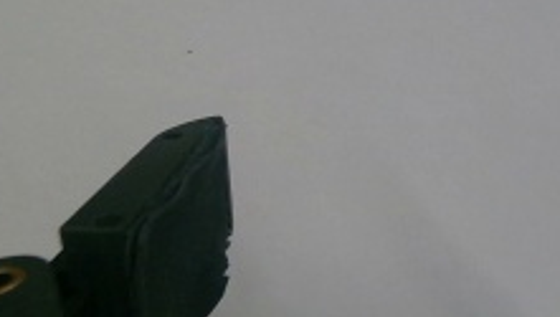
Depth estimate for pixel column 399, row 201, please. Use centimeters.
19.5 centimeters

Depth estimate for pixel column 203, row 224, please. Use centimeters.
8.5 centimeters

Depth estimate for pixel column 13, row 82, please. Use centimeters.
19.9 centimeters

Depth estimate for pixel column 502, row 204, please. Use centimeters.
20.3 centimeters

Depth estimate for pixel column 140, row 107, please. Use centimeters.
20.2 centimeters

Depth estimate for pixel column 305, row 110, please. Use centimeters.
21.6 centimeters

